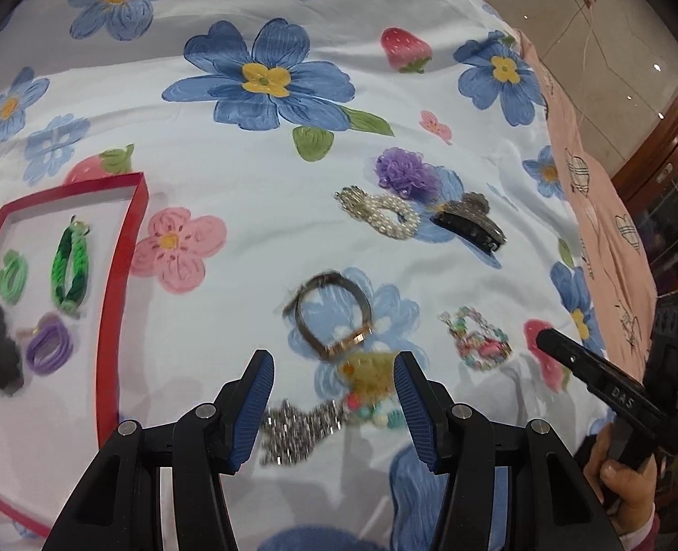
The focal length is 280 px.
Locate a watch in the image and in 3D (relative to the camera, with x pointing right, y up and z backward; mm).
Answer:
(333, 314), at (-4, -29, -208)

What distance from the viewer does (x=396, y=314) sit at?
226 mm

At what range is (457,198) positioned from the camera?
36.5 cm

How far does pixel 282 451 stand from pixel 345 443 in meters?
0.041

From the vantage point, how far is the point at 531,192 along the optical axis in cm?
45.8

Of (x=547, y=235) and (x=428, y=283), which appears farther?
(x=547, y=235)

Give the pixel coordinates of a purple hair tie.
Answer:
(50,346)

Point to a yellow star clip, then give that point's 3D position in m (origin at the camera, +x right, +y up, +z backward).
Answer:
[367, 374], at (0.018, -0.063, -0.172)

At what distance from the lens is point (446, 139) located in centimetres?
46.3

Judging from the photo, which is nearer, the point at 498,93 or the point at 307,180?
the point at 307,180

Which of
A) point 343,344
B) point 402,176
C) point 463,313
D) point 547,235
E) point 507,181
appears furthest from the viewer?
point 507,181

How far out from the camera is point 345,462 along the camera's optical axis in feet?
0.500

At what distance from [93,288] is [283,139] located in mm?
238

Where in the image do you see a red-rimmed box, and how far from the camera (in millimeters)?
(119,269), 152 millimeters

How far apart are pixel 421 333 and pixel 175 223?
0.224m

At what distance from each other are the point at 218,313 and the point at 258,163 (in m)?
0.157

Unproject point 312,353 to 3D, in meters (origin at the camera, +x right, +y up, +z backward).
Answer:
(-0.018, -0.053, -0.188)

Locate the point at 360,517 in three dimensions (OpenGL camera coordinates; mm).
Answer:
(15, -156, -132)

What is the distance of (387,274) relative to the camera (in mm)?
242

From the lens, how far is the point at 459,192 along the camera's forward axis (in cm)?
37.2

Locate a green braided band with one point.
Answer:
(71, 264)

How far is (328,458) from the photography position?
0.498 ft

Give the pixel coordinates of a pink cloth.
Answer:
[593,191]
